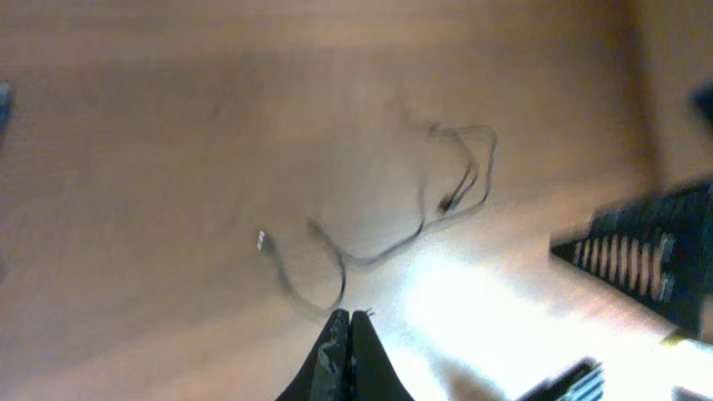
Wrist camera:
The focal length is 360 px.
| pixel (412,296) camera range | 0.50 meters |
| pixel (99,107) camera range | 0.35 meters |
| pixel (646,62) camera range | 0.76 meters |
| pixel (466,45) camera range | 0.55 meters |
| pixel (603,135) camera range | 0.69 meters |
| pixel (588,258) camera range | 0.22 meters |
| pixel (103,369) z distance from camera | 0.34 meters |
